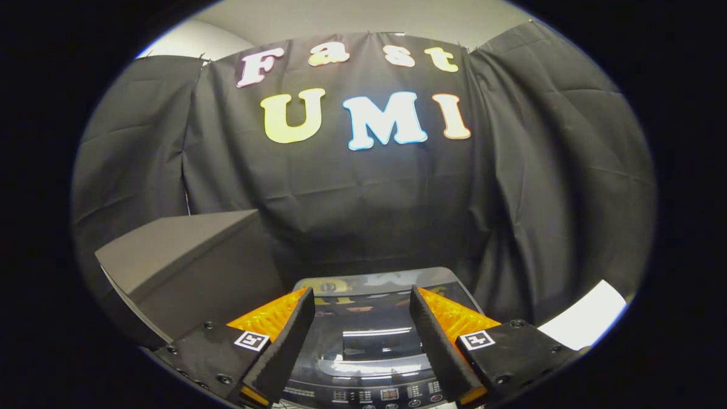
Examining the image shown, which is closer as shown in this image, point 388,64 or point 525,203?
point 525,203

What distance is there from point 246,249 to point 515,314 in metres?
1.132

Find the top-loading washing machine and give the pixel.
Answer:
(367,351)

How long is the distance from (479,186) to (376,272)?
0.680m

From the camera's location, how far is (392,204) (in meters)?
0.834

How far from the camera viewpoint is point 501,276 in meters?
0.759

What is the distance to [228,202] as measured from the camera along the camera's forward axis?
31.90 inches

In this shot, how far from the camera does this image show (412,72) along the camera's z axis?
2.617ft

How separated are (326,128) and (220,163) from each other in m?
0.553

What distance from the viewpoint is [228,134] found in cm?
77.0

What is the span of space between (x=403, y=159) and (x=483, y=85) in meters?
0.723

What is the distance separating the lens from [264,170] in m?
0.822

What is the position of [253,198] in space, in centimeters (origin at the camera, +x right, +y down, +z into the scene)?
(-50.9, -3.8, 83.2)

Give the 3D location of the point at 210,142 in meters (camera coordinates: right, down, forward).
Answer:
(-0.766, -0.368, 0.743)

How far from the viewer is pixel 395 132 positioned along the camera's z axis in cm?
81.2

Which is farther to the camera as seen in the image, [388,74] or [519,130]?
[388,74]

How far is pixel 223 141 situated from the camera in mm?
773
